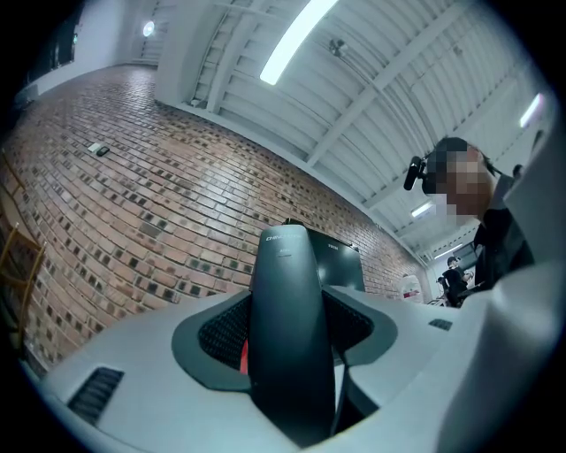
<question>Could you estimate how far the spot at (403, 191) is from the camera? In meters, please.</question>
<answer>That's 2.08 m.</answer>
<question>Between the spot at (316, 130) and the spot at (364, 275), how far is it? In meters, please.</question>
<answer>Close to 1.93 m.</answer>
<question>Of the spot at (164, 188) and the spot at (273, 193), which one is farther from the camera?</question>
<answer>That's the spot at (273, 193).</answer>
